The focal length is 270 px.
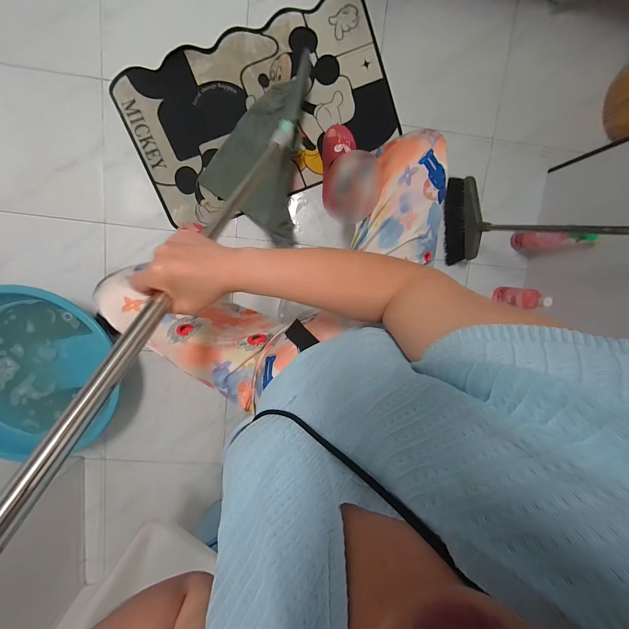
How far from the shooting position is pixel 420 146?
0.42 m

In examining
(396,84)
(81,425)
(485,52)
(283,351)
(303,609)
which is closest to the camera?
(303,609)

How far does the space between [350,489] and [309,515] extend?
0.145 feet

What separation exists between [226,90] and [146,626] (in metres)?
1.14

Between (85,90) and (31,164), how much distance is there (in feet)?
0.89

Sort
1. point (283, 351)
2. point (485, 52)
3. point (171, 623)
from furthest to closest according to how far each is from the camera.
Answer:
point (485, 52) → point (283, 351) → point (171, 623)

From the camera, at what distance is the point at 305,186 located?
0.88 metres

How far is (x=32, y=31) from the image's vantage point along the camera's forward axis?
0.76 meters

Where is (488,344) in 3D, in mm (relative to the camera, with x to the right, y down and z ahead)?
(121, 21, 188)

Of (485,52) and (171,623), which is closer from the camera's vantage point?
(171,623)

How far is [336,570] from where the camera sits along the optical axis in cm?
17.9

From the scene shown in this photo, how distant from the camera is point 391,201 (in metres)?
0.46

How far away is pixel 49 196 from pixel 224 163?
1.758 feet

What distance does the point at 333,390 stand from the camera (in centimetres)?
26.7

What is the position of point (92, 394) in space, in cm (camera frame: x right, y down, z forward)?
(-18.5, 6.6, 22.5)

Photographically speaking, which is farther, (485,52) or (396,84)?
(396,84)

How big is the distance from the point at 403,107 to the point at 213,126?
0.73 meters

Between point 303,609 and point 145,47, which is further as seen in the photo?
point 145,47

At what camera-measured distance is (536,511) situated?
13.7 centimetres

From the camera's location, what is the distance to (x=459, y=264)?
0.97 meters

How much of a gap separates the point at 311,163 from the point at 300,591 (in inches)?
37.81

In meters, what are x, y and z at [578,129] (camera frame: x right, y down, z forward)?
(0.834, -0.583, 0.856)

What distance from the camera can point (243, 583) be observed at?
0.685ft
